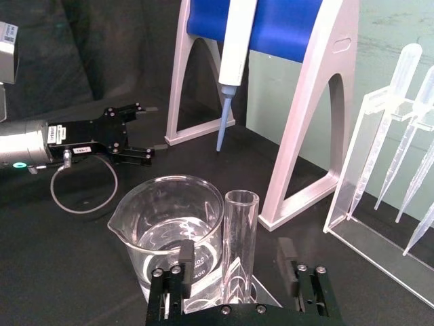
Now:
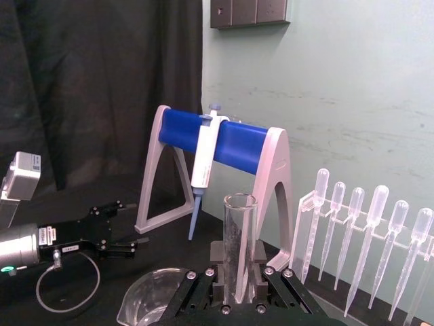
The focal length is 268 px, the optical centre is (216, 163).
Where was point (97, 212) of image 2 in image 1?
[112, 114]
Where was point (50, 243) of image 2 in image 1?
[59, 142]
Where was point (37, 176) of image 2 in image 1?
[10, 52]
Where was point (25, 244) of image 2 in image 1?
[31, 141]
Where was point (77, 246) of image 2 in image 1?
[89, 148]
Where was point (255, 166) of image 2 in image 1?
[303, 49]
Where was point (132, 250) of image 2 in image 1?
[147, 156]
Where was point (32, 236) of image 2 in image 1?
[38, 132]
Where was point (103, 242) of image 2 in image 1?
[116, 145]
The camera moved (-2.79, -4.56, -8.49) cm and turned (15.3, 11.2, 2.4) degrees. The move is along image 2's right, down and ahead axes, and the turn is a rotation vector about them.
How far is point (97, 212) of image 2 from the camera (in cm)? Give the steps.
Match in image 1: (112, 114)
Lens distortion: small
With the camera's turn undone = (112, 114) rotated by (-15.3, -11.2, -2.4) degrees = (47, 191)
Disparity in x = 47 - 97 = -50 px
Pixels from centre = 47 - 216 = -169 px
Depth = (focal length · move right - pixels from centre · move ahead) / disparity = (268 · (-2.79) - (-169) · (-8.49)) / (-50) = (-747.72 - 1434.81) / (-50) = -2182.53 / (-50) = 43.7 cm
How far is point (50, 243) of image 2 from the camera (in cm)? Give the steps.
Match in image 1: (59, 142)
Lens distortion: small
With the camera's turn undone = (59, 142) rotated by (-15.3, -11.2, -2.4) degrees = (-25, 226)
Disparity in x = -25 - 50 = -75 px
Pixels from centre = -25 - 216 = -241 px
Depth = (focal length · move right - pixels from centre · move ahead) / disparity = (268 · (-2.79) - (-241) · (-8.49)) / (-75) = (-747.72 - 2046.09) / (-75) = -2793.81 / (-75) = 37.3 cm
